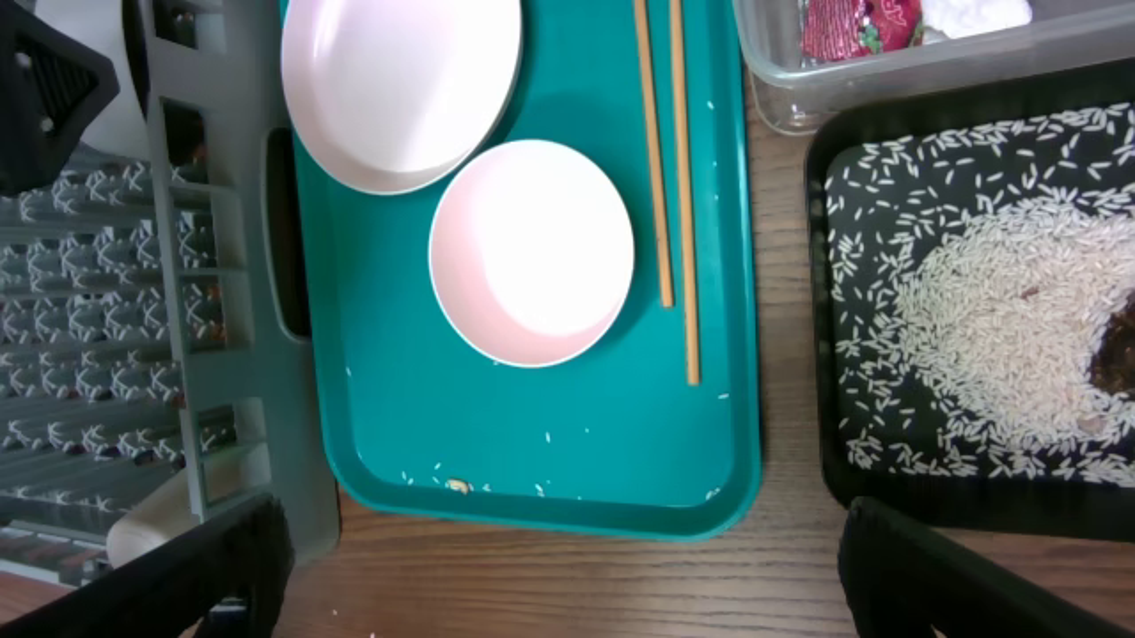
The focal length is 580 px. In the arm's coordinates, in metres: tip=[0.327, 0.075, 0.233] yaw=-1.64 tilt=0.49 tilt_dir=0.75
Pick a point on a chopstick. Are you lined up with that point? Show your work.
Chopstick: pixel (651, 114)
Going straight down, the gripper lands at: (723, 342)
Gap right in the image ≈ -0.042 m
Gap up in the image ≈ 0.123 m
Image right, in the arm's axes = (cos(yaw), sin(yaw)) = (cos(-1.64), sin(-1.64)) = (-0.069, -0.998)
Image up, in the arm's axes = (-sin(yaw), cos(yaw)) = (0.998, -0.069)
Move = gap right × image right + gap up × image up = -0.042 × (-0.069, -0.998) + 0.123 × (0.998, -0.069) = (0.126, 0.033) m
Target = tip + move = (0.327, 0.075) + (0.126, 0.033) = (0.453, 0.108) m
Length of the move = √(0.126² + 0.033²) = 0.130 m
Lined up (within 0.02 m)? 0.130 ≥ 0.02, so no
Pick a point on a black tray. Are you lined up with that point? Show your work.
Black tray: pixel (1061, 507)
Going straight down, the gripper lands at: (723, 342)
Gap right in the image ≈ 0.153 m
Gap up in the image ≈ -0.067 m
Image right, in the arm's axes = (cos(yaw), sin(yaw)) = (cos(-1.64), sin(-1.64)) = (-0.069, -0.998)
Image up, in the arm's axes = (-sin(yaw), cos(yaw)) = (0.998, -0.069)
Move = gap right × image right + gap up × image up = 0.153 × (-0.069, -0.998) + (-0.067) × (0.998, -0.069) = (-0.077, -0.148) m
Target = tip + move = (0.327, 0.075) + (-0.077, -0.148) = (0.250, -0.073) m
Length of the move = √((-0.077)² + (-0.148)²) = 0.167 m
Lined up (within 0.02 m)? 0.167 ≥ 0.02, so no
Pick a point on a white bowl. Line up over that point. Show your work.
White bowl: pixel (399, 68)
Going straight down, the gripper lands at: (723, 342)
Gap right in the image ≈ -0.211 m
Gap up in the image ≈ 0.169 m
Image right, in the arm's axes = (cos(yaw), sin(yaw)) = (cos(-1.64), sin(-1.64)) = (-0.069, -0.998)
Image up, in the arm's axes = (-sin(yaw), cos(yaw)) = (0.998, -0.069)
Move = gap right × image right + gap up × image up = -0.211 × (-0.069, -0.998) + 0.169 × (0.998, -0.069) = (0.183, 0.199) m
Target = tip + move = (0.327, 0.075) + (0.183, 0.199) = (0.510, 0.274) m
Length of the move = √(0.183² + 0.199²) = 0.270 m
Lined up before the move (within 0.02 m)? 0.270 ≥ 0.02, so no
